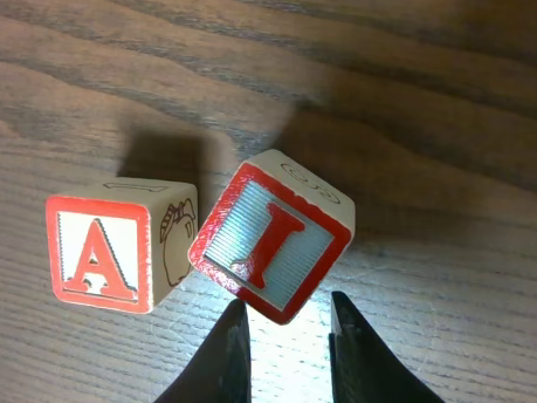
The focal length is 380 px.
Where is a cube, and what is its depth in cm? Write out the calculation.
Pixel: (277, 231)
Opposite edges: (221, 198), (327, 270)
Size in the image = √((327 − 221)² + (270 − 198)²) = 128 px
Actual size ≈ 2.9 cm
Depth = focal length × actual size ÷ size in the image = 380 × 2.9 ÷ 128 = 8.6 cm
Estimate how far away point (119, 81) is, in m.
0.118
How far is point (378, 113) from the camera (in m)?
0.105
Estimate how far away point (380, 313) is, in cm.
11.5
